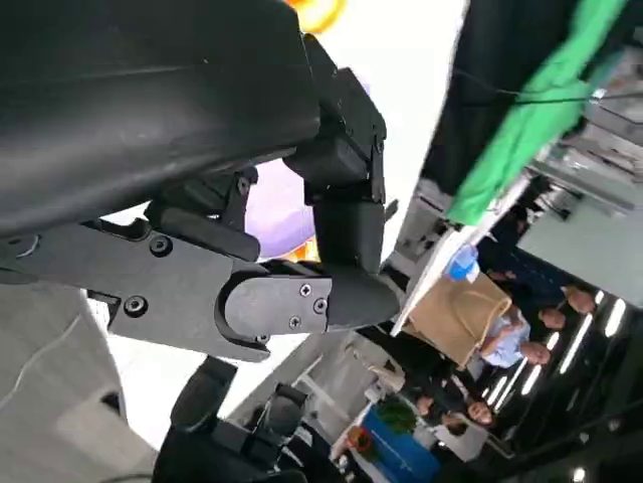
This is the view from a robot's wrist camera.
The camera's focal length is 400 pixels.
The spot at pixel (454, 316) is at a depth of 1323 mm.
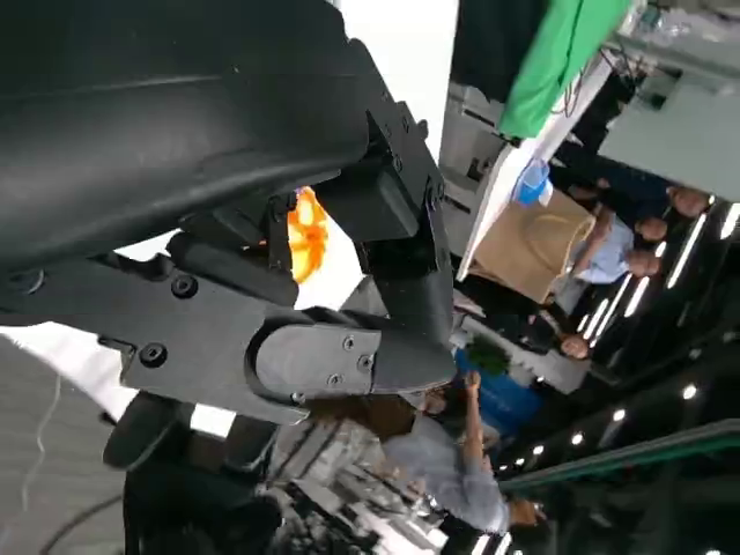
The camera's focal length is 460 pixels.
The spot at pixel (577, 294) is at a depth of 5243 mm.
